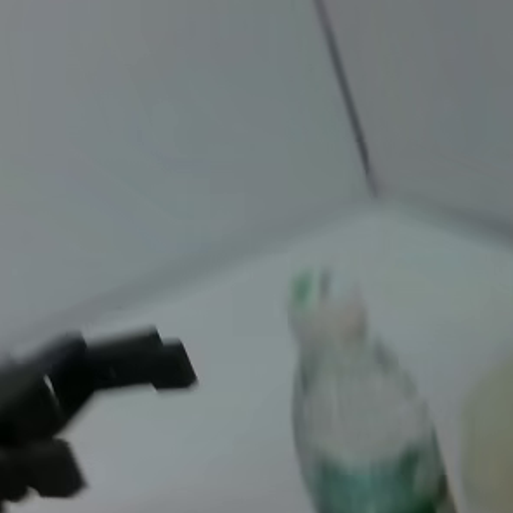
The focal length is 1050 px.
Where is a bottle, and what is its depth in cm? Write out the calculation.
Position in the image: (366, 446)
Opposite edges: (292, 421), (418, 391)
Size in the image = sqrt((418 - 292)^2 + (421 - 391)^2) = 130 px
True size ≈ 5.6 cm
Depth = focal length * true size / size in the image = 1050 * 5.6 / 130 = 45.2 cm
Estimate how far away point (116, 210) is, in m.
0.959
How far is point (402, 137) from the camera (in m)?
0.986
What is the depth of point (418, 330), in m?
0.790
